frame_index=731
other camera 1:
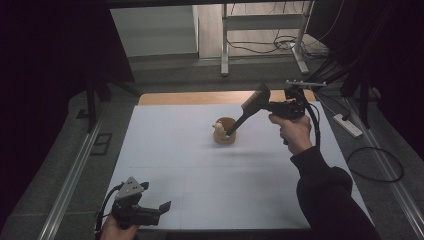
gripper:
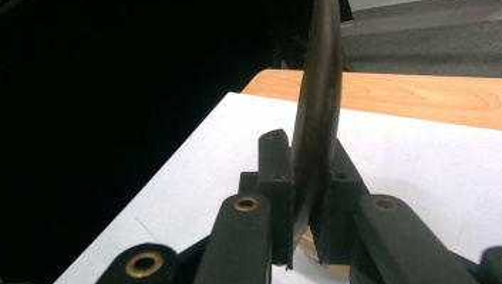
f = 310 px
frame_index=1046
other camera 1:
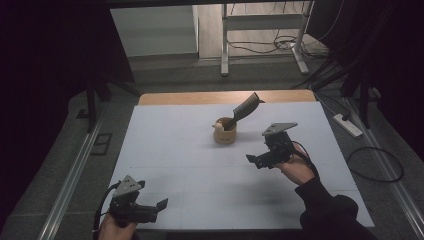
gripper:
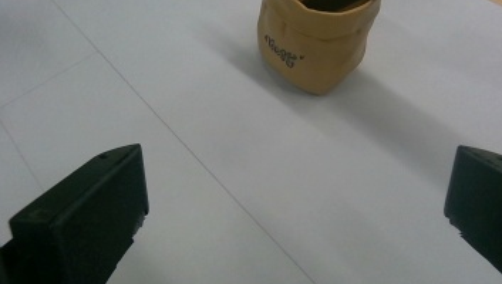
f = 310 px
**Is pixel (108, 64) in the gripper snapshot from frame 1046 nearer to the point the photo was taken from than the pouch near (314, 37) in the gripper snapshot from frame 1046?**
No

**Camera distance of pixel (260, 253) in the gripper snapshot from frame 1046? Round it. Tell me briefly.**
It's roughly 19 cm from the lens.

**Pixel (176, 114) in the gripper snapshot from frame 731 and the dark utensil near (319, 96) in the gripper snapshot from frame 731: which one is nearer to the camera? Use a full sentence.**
The dark utensil near (319, 96) in the gripper snapshot from frame 731 is closer to the camera.

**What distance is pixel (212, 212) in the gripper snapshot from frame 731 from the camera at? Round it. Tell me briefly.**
Maybe 44 cm.

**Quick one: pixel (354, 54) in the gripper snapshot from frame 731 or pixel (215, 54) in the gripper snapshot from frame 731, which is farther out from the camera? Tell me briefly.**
pixel (354, 54) in the gripper snapshot from frame 731

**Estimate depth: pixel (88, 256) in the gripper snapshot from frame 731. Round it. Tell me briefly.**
Approximately 52 cm.

